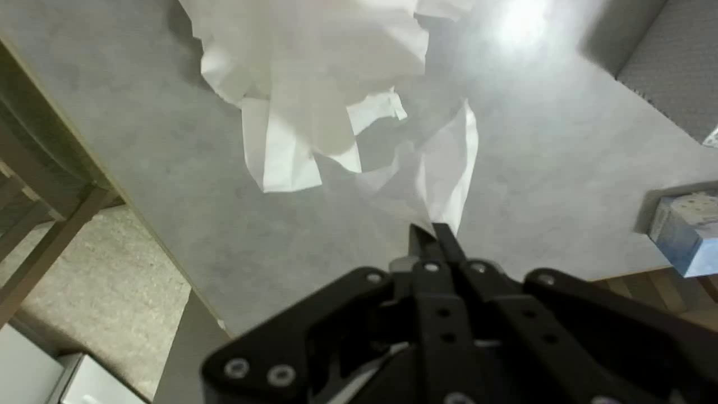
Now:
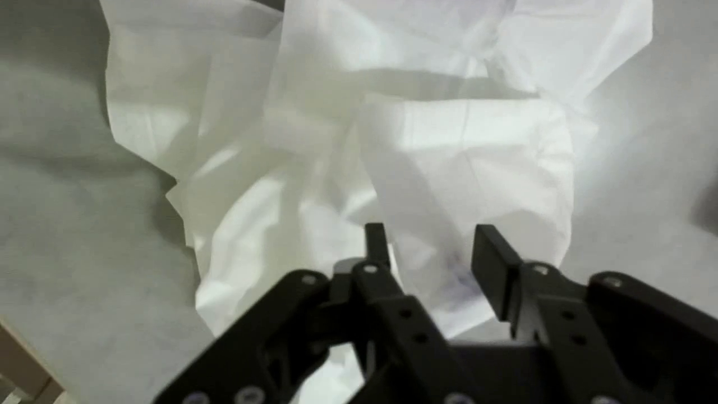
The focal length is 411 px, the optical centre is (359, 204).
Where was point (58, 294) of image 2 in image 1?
[97, 81]
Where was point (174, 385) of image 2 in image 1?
on the gripper
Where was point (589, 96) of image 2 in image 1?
out of view
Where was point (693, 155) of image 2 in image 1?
out of view
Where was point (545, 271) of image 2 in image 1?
on the gripper
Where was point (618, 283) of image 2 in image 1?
on the gripper
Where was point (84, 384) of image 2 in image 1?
[119, 165]
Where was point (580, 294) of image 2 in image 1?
on the gripper
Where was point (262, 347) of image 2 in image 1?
on the gripper
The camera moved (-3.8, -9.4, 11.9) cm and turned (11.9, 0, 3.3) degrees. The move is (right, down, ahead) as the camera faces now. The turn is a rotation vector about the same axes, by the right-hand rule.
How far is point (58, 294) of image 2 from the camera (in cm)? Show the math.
In image 1: (97, 81)
Lens distortion: small
With the camera's turn undone = (97, 81) rotated by (-11.9, 0, -3.3) degrees = (102, 184)
Shift in y = 184 − 294 = -110 px
Pixels from centre = 184 − 204 = -20 px
Depth = (focal length × move down − pixels from centre × move ahead) / shift = (411 × (-9.4) − (-20) × 11.9) / (-110) = (-3863.4 − (-238)) / (-110) = -3625.4 / (-110) = 33.0 cm
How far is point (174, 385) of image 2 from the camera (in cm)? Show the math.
In image 1: it moves with the camera, so can't triangulate
Estimated depth ≈ 8.1 cm
